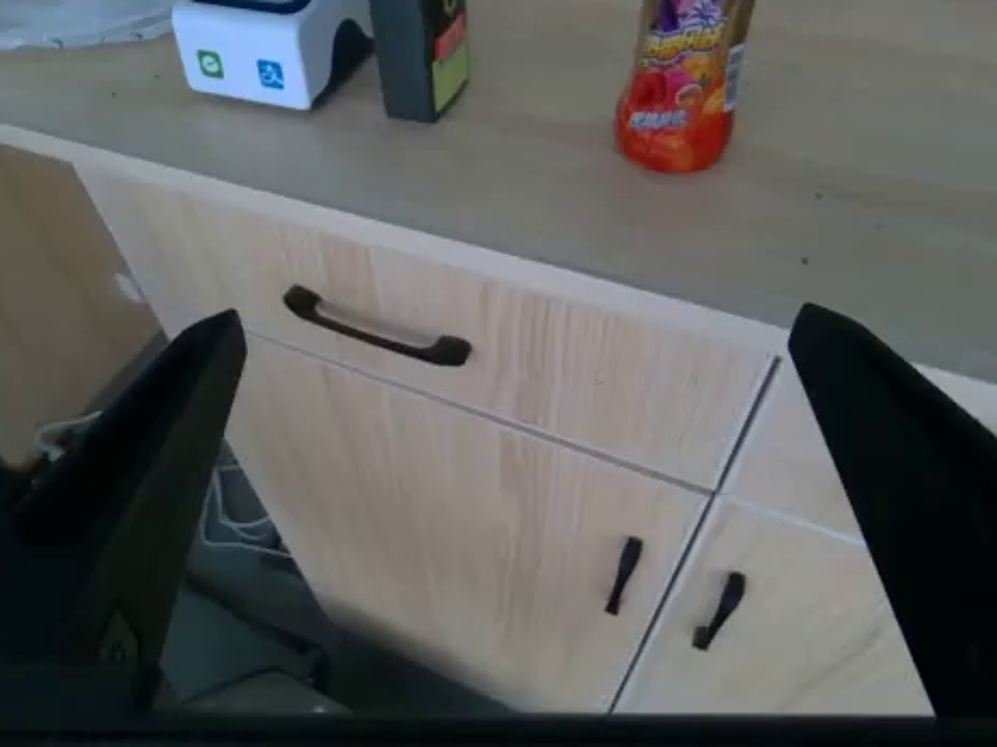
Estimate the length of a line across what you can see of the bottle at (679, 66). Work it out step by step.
Actual size ~ 5.1 cm
Edges: (635, 58), (737, 77)
Size in the image = sqrt((737 - 635)**2 + (77 - 58)**2) = 104 px
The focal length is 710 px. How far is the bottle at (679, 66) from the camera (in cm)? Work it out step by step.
Depth = focal length * actual size / size in the image = 710 * 5.1 / 104 = 34.8 cm
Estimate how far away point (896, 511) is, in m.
0.094
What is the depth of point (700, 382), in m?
0.362
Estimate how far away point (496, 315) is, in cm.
38.9
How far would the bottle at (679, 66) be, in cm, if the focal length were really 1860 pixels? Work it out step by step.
Depth = focal length * actual size / size in the image = 1860 * 5.1 / 104 = 91.2 cm
